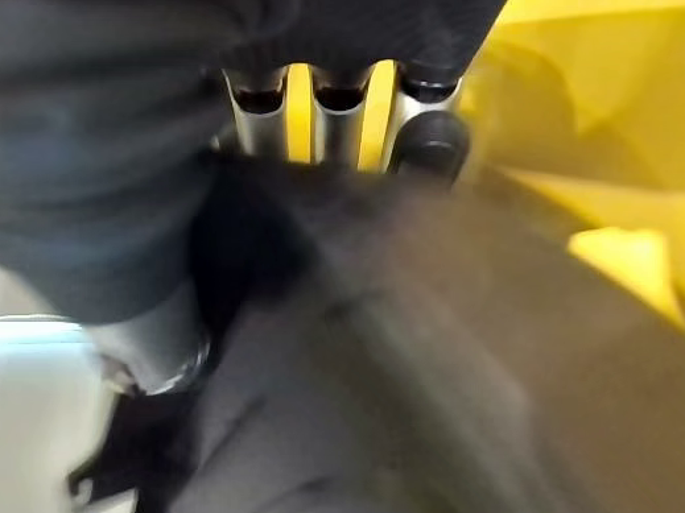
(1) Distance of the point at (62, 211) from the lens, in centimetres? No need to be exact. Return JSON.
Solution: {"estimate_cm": 6}
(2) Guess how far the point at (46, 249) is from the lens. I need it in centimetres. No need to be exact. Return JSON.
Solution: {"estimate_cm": 6}
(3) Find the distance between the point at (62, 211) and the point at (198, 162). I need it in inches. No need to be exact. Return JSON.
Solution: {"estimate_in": 1}
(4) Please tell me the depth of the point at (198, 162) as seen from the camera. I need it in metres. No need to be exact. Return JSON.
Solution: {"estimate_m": 0.07}
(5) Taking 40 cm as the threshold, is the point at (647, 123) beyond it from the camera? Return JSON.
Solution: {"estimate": false}
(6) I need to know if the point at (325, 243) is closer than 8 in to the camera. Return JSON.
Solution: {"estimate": true}
